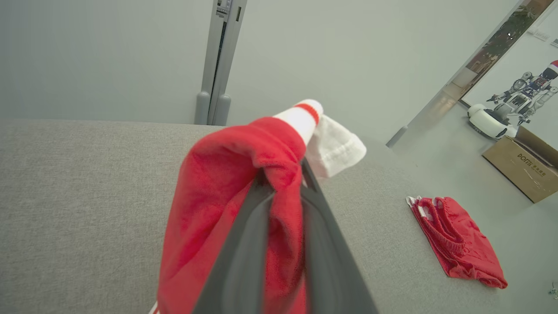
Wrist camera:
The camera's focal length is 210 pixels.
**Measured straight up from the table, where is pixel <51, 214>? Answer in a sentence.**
Its height is 0.0 inches.

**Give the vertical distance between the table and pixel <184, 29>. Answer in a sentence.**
Its height is 2.2 inches.

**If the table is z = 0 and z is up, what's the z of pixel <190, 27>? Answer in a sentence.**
Its height is 2.5 inches.

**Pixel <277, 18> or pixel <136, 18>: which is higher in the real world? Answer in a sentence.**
It's pixel <277, 18>.

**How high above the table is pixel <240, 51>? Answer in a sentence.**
It's 1.4 inches up.

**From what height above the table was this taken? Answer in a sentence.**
It's 9.7 inches up.

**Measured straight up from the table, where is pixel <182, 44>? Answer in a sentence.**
Its height is 0.6 inches.

